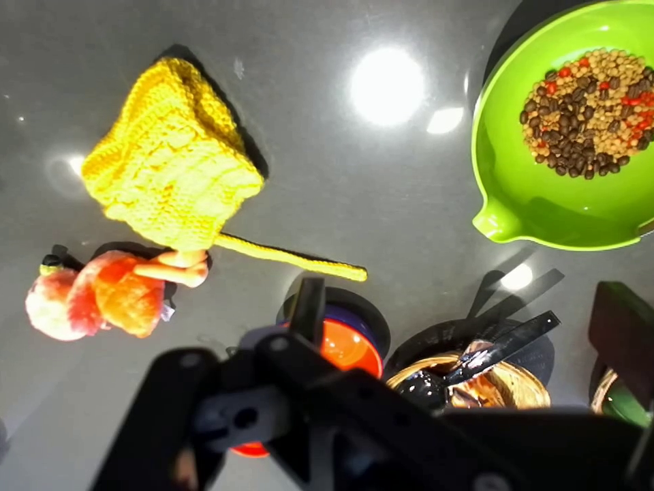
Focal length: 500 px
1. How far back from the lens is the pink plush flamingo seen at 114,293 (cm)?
57.5 centimeters
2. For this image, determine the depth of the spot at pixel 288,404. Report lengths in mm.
106 millimeters
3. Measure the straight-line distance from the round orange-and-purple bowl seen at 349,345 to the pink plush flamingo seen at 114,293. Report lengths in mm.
271 millimeters
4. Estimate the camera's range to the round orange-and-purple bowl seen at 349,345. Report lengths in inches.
23.6 inches
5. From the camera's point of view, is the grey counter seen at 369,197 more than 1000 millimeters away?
no
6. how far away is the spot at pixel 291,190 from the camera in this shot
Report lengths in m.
0.526 meters
